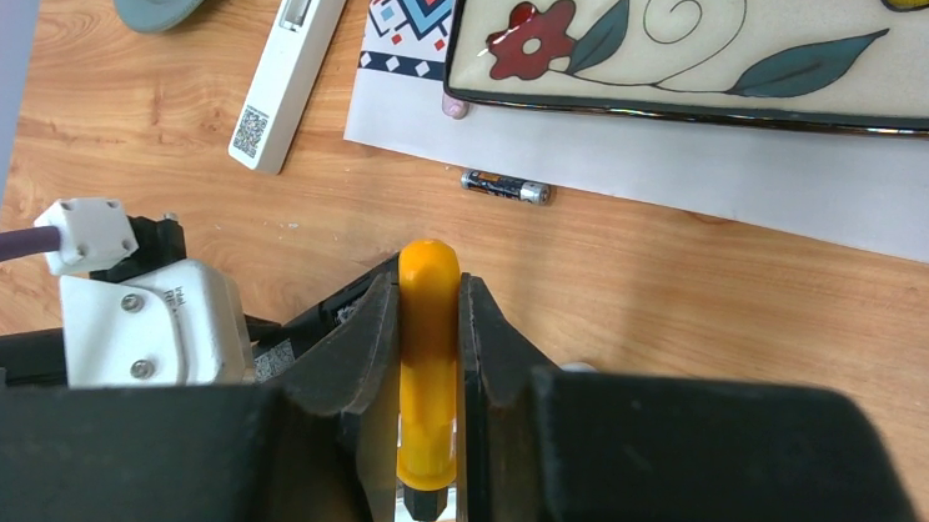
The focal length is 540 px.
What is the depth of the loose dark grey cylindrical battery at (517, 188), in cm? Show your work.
Physical size ≈ 4.3 cm
Edges: (461, 178), (549, 195)
Apparent size = √((549 - 461)² + (195 - 178)²) = 90 px
Depth = focal length × physical size / apparent size = 540 × 4.3 / 90 = 25.8 cm
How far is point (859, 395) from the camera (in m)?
0.17
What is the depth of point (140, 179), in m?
0.45
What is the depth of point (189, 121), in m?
0.42
